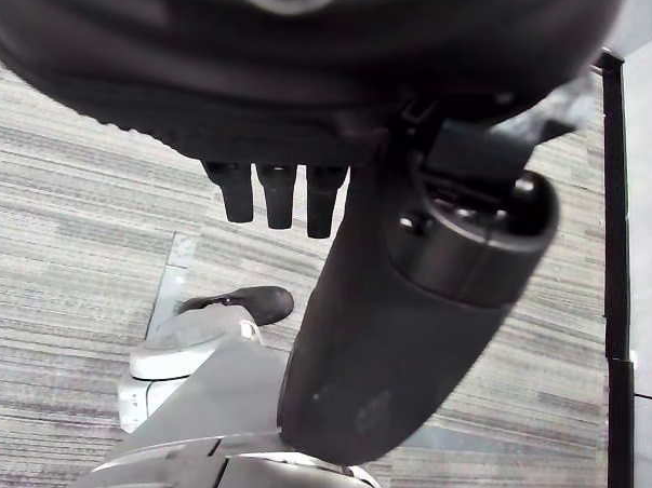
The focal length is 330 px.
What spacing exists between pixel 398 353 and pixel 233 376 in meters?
0.155

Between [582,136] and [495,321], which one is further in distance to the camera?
[582,136]

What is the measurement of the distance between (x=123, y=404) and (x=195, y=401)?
0.537 ft

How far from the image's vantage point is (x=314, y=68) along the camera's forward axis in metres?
0.049

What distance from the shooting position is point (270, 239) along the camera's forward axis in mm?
633

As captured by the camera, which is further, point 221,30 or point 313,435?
point 313,435

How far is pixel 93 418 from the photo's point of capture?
0.493 metres

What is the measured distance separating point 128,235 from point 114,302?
114 mm

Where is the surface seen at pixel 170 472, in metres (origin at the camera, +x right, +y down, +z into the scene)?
(-0.051, 0.075, 0.105)

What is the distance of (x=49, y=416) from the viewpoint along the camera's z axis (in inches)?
18.73

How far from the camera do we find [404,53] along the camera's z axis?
47 mm

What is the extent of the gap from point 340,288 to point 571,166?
1143 mm

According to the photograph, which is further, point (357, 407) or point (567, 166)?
point (567, 166)

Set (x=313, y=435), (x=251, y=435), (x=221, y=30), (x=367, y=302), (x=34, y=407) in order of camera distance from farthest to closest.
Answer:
(x=34, y=407)
(x=251, y=435)
(x=313, y=435)
(x=367, y=302)
(x=221, y=30)

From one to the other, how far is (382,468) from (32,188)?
0.807 m

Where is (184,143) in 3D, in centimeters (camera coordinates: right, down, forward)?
(-2.9, -2.1, 6.7)

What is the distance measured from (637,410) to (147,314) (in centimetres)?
110.7

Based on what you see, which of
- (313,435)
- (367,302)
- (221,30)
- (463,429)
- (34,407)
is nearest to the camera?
(221,30)

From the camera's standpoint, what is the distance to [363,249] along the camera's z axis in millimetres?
70

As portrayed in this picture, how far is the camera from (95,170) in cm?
55.8

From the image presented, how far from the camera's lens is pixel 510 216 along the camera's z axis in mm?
57

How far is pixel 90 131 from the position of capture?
567mm

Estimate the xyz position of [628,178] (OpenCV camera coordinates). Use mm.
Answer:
(846, -183, 927)
